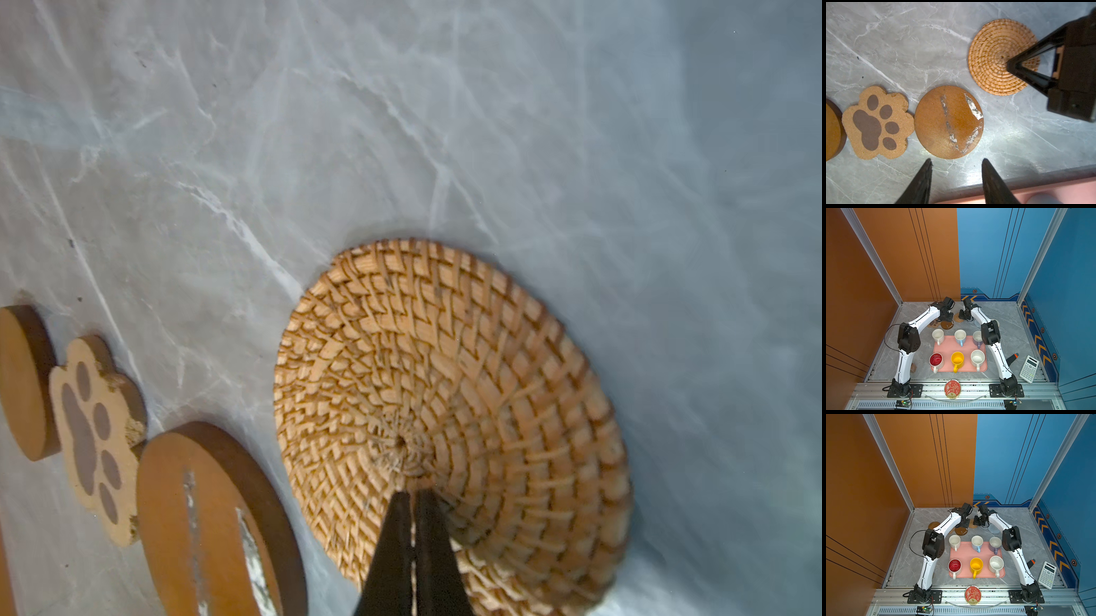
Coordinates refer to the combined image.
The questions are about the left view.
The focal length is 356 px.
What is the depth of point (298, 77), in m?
0.109
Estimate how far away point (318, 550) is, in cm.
13.0
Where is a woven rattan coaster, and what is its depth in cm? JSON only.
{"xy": [447, 384], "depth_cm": 9.0}
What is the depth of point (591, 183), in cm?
7.4
